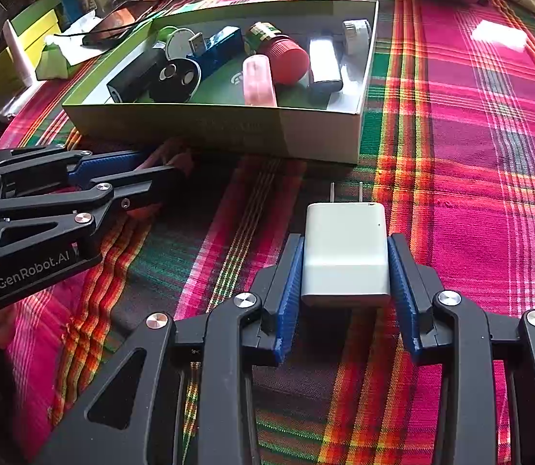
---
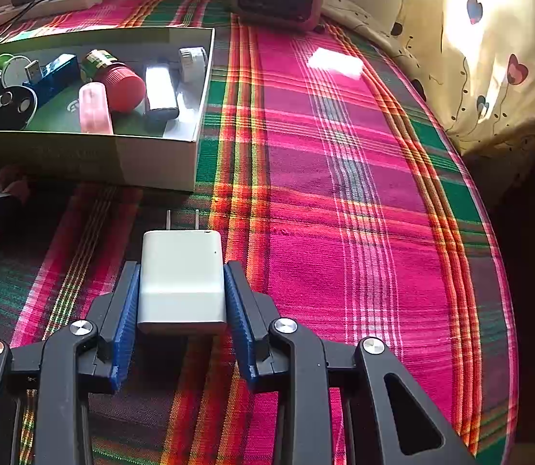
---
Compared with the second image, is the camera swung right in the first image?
no
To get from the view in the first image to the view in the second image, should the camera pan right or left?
right
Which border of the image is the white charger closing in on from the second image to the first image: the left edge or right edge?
right edge
